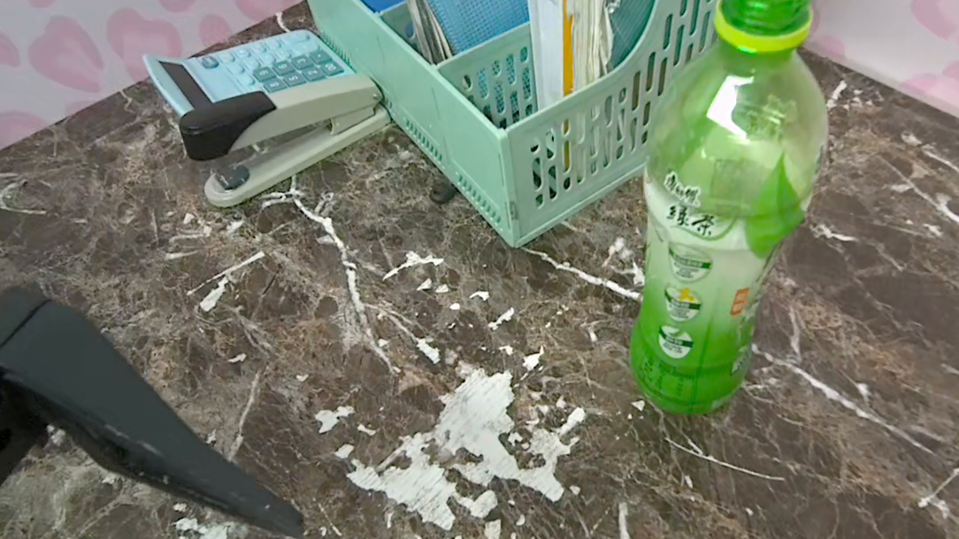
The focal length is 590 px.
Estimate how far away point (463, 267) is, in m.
0.418
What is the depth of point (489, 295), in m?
0.404
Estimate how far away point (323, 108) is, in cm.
46.6
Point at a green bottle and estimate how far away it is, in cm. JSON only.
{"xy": [740, 122], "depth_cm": 20.5}
